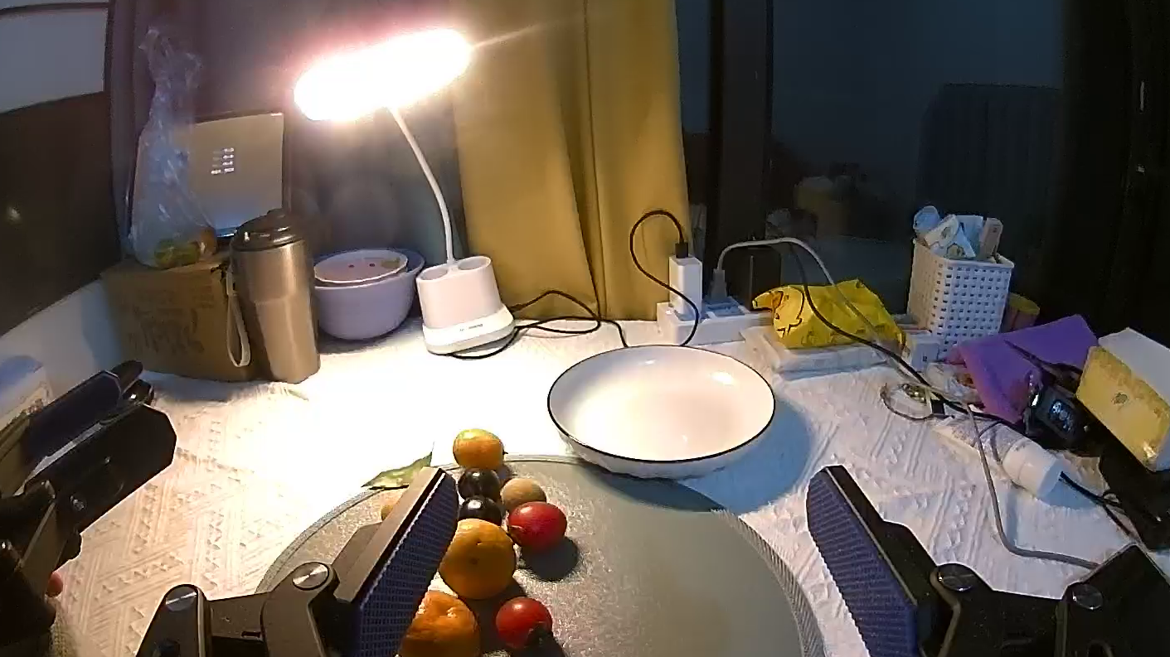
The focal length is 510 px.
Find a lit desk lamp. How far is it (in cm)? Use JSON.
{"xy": [382, 76], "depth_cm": 36.4}
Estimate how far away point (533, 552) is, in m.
0.28
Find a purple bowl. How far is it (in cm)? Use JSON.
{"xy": [366, 292], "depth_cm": 49.3}
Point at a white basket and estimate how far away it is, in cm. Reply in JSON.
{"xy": [960, 287], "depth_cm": 45.3}
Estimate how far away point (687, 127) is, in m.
0.59
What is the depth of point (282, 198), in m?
0.52
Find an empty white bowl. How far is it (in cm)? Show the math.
Location: (662, 403)
Opposite edges: (556, 427), (775, 394)
Size in pixels = √((775 - 556)² + (427 - 394)²) = 221 px
Physical size ≈ 17.5 cm
Depth = focal length × physical size / size in pixels = 510 × 17.5 / 221 = 40.4 cm
